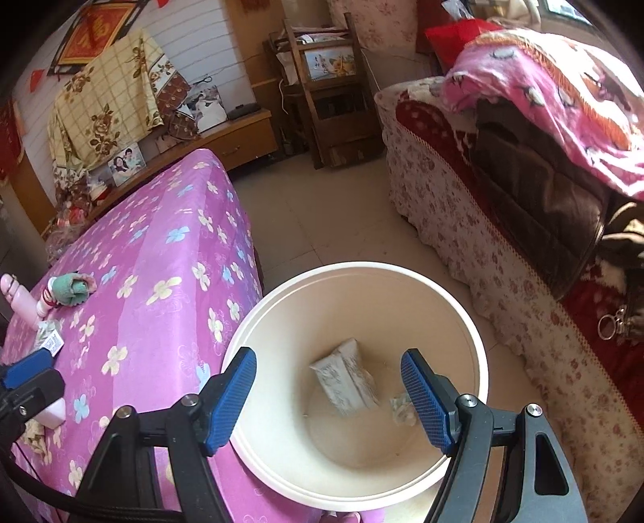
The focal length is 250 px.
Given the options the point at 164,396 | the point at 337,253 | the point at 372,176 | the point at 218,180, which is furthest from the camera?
the point at 372,176

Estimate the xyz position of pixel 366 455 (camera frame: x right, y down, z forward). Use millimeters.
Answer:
(66, 279, 329)

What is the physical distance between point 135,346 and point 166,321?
0.043 meters

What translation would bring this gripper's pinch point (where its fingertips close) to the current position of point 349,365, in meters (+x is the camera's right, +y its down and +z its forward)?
(0.036, 0.091, 0.242)

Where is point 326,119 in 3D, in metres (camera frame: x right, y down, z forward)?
(0.000, -0.809, 1.025)

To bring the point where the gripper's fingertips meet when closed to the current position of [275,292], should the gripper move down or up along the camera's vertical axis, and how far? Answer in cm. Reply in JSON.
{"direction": "up", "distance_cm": 2.6}

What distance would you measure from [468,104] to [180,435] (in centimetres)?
49.2

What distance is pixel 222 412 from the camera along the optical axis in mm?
73

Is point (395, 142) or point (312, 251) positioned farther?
point (312, 251)

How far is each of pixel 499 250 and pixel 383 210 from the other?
59.9 cm

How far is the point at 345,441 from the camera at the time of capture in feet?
1.169

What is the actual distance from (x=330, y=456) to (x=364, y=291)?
11.25 inches

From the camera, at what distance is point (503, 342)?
1.628 ft

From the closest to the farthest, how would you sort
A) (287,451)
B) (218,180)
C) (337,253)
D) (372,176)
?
(287,451) → (218,180) → (337,253) → (372,176)

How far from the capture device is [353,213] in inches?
37.41

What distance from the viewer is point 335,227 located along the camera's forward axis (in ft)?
3.016

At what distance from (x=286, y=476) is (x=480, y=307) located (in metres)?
0.588

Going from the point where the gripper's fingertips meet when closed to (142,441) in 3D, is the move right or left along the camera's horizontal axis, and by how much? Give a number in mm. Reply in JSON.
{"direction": "left", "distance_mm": 62}

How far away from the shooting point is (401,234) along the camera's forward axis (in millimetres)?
817

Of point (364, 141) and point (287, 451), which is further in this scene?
point (364, 141)

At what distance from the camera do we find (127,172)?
1.047 metres

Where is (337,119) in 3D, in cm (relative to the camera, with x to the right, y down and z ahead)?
(5.5, -82.0, 103.7)

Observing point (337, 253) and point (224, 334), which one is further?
point (337, 253)

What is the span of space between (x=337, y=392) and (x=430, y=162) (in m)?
0.531

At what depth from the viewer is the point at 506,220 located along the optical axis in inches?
11.89

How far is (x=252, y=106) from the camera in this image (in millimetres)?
1186

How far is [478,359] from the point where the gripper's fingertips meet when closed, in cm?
15.2
